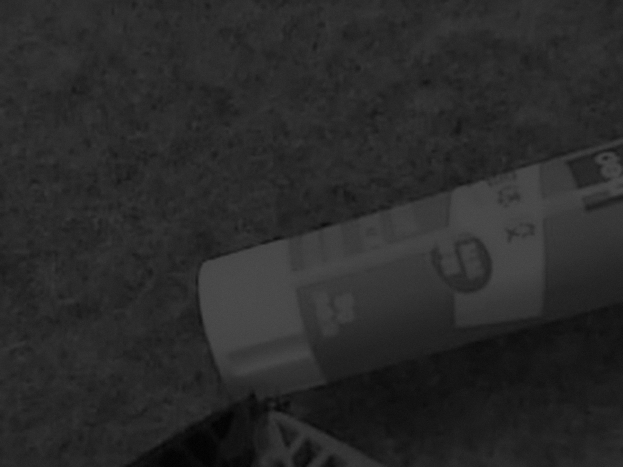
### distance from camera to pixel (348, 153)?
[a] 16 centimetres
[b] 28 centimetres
a

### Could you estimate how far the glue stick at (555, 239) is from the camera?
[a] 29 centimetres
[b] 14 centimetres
b

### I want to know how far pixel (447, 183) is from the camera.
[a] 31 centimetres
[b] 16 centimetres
b

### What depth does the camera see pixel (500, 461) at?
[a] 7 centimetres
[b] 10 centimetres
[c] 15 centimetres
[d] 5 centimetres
c

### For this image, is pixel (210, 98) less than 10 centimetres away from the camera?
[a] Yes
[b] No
b

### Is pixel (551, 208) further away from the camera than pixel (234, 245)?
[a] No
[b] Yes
a

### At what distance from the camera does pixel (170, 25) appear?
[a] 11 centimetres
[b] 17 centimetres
b

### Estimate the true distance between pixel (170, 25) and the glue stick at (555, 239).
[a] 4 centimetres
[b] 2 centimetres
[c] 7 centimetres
c

